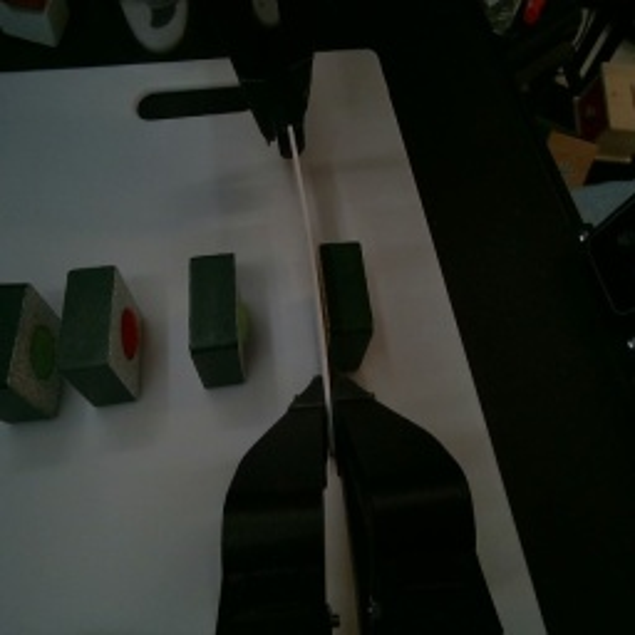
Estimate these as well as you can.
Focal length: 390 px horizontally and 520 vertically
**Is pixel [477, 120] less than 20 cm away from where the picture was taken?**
no

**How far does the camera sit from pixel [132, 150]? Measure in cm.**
24.4

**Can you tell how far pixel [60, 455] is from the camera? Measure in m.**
0.181

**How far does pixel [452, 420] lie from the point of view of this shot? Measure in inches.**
7.8

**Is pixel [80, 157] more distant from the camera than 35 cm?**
no

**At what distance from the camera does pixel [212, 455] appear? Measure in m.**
0.185

